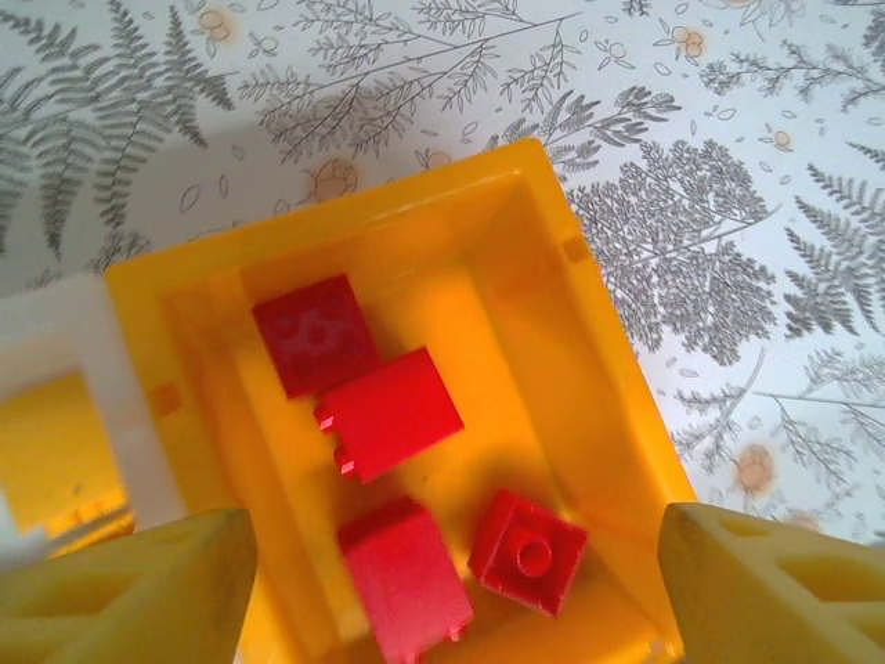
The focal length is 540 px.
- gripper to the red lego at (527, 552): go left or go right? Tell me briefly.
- Right!
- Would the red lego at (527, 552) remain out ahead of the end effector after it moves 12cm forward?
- no
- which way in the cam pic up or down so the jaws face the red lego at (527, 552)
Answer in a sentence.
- Move down in the image.
